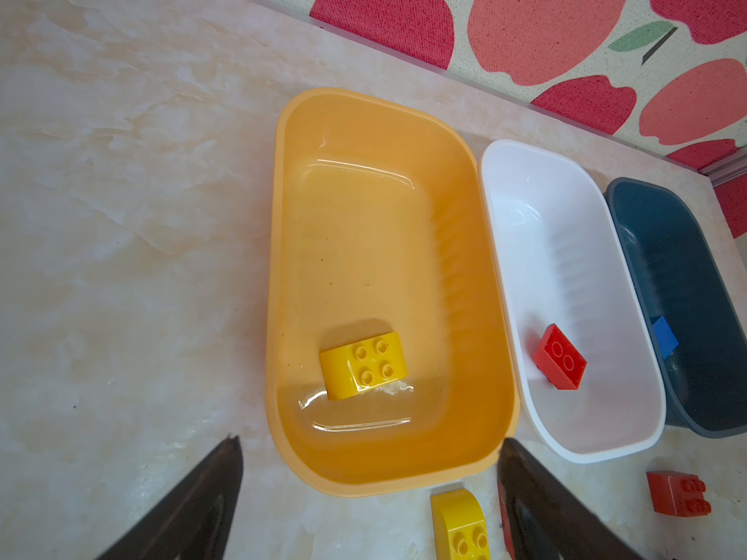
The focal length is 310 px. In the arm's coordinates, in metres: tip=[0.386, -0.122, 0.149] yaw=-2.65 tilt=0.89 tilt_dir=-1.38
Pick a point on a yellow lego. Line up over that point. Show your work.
Yellow lego: pixel (365, 365)
Going straight down, the gripper lands at: (298, 427)
Error right in the image ≈ 0.040 m
Error up in the image ≈ 0.037 m
Image right, in the arm's axes = (cos(yaw), sin(yaw)) = (cos(-2.65), sin(-2.65)) = (-0.882, -0.472)
Image up, in the arm's axes = (-sin(yaw), cos(yaw)) = (0.472, -0.882)
Move = error right × image right + error up × image up = 0.040 × (-0.882, -0.472) + 0.037 × (0.472, -0.882) = (-0.018, -0.052) m
New position = tip + move = (0.386, -0.122) + (-0.018, -0.052) = (0.368, -0.174) m
Length of the move = √((-0.018)² + (-0.052)²) = 0.055 m
Already lined up (within 0.02 m)? 0.055 ≥ 0.02, so no
